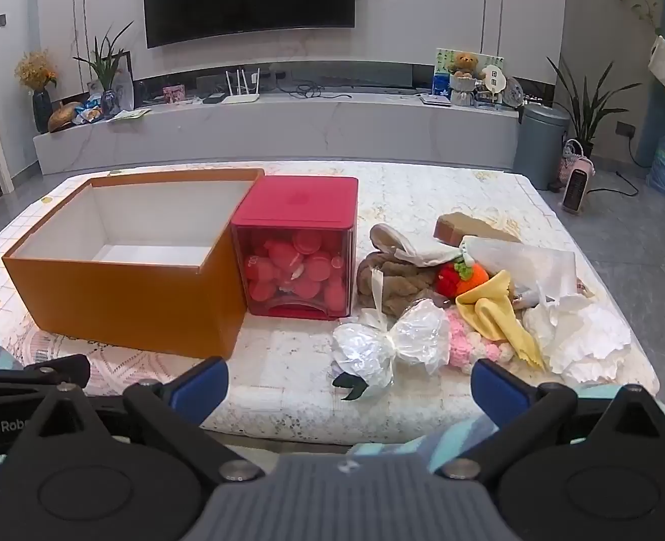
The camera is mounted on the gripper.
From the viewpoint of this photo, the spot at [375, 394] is 1.1 feet away.
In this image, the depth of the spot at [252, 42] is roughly 6.1 feet.
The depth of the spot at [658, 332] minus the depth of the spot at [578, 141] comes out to -2.9 feet.
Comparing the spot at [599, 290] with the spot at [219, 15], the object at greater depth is the spot at [219, 15].
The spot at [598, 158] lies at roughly 6.5 feet from the camera.
